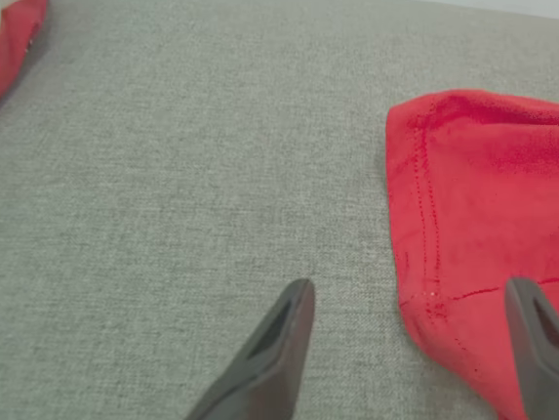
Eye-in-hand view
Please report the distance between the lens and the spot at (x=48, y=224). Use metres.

0.194 m

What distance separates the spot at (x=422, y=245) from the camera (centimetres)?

16.9 cm

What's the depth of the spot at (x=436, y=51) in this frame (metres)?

0.280 m

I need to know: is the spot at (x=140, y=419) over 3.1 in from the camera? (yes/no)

yes

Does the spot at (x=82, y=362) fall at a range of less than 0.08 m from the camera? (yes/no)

no

